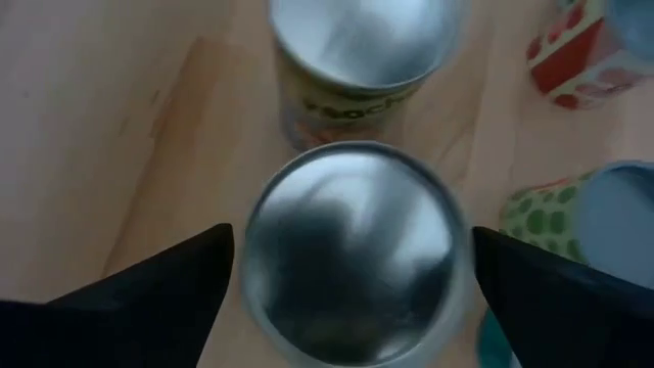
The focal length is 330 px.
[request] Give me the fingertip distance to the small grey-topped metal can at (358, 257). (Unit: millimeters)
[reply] 16 millimeters.
